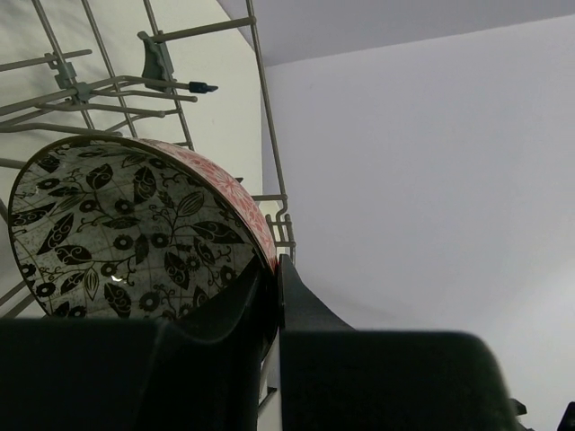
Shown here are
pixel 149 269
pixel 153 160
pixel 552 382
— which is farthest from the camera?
pixel 552 382

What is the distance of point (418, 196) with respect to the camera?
2.258ft

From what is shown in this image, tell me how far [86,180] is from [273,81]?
684mm

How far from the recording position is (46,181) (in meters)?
0.154

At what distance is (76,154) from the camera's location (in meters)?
0.149

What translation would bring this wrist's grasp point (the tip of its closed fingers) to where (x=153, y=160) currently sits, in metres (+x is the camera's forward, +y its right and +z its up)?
(0.009, -0.054, 0.044)

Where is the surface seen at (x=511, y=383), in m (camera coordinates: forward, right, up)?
(0.632, 0.410, -0.302)

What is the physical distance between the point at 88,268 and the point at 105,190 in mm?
42

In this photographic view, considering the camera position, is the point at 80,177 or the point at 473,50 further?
the point at 473,50

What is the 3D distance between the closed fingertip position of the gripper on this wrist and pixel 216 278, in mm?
43

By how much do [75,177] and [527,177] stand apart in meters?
0.724

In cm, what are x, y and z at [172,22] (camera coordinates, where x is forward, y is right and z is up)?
(43.4, -14.2, 24.3)

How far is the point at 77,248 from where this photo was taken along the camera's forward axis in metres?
0.174

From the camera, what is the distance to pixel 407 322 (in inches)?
26.96

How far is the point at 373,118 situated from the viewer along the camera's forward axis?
2.354 feet

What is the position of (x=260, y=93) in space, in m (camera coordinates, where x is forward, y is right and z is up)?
(0.740, -0.055, 0.262)

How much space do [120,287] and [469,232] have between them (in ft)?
2.118

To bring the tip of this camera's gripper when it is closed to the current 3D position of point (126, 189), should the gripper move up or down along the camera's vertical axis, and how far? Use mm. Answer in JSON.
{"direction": "up", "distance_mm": 31}

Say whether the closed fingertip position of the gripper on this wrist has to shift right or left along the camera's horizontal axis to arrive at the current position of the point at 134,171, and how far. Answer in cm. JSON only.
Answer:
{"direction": "left", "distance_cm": 6.5}

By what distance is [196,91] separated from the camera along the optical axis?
275 mm

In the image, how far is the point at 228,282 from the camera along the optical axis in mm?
175

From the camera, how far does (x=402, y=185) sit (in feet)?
2.286

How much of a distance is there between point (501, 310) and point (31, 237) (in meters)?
0.721

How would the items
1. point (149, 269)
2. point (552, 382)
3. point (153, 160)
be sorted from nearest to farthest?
point (153, 160)
point (149, 269)
point (552, 382)

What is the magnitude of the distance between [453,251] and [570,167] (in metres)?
0.248

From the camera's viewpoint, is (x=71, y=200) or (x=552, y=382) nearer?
(x=71, y=200)
